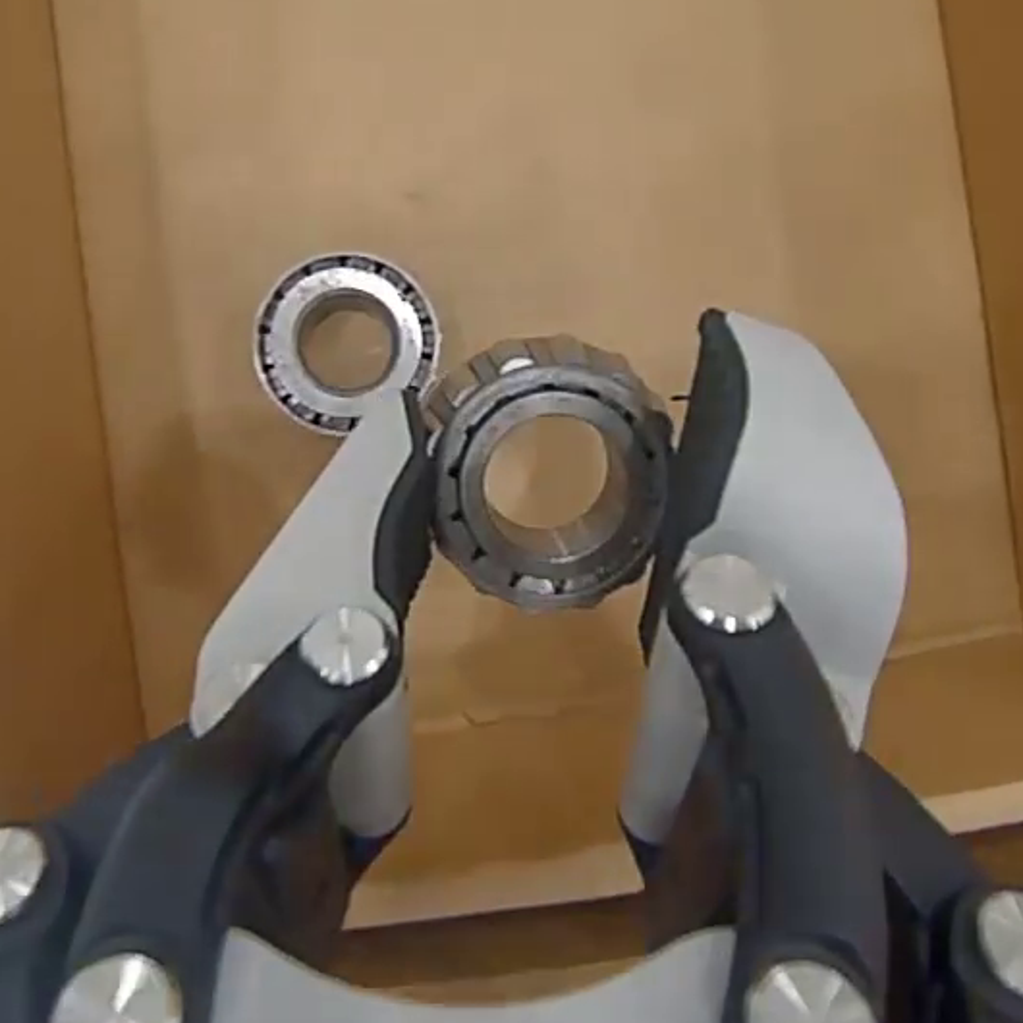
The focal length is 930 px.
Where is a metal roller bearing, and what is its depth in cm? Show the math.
Position in the image: (576, 562)
Opposite edges: (544, 339), (560, 608)
Apparent size = √((560 - 544)² + (608 - 339)²) = 269 px
True size ≈ 3.7 cm
Depth = focal length × true size / apparent size = 930 × 3.7 / 269 = 12.8 cm
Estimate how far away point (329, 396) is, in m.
0.191
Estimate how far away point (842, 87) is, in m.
0.206
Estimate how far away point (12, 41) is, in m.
0.180
